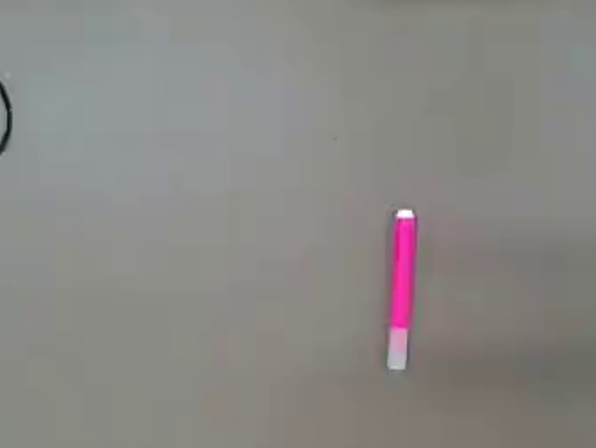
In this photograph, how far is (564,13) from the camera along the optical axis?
55.0cm

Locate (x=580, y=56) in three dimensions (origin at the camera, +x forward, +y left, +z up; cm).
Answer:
(55.1, -22.4, 13.1)

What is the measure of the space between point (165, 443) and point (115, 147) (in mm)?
257

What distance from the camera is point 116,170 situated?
588 millimetres

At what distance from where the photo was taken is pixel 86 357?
23.71 inches

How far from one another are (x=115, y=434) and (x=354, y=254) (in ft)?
0.87

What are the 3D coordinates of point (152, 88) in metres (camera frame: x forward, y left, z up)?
(0.581, 0.115, 0.106)

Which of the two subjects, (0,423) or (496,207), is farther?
(0,423)

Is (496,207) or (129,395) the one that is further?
(129,395)

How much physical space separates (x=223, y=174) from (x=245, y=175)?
1.8cm

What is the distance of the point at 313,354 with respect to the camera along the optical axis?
1.922 feet

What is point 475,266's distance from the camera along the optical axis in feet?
1.87

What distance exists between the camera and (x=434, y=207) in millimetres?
569

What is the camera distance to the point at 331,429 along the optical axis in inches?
23.21

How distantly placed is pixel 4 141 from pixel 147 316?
183 millimetres

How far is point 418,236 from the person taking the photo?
57.2cm

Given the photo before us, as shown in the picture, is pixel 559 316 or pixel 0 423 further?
pixel 0 423

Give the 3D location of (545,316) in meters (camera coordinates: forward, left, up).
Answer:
(0.568, -0.209, -0.078)

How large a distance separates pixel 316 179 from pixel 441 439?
24.9cm

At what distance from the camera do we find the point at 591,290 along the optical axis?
0.56 meters

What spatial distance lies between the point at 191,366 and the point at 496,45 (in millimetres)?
364
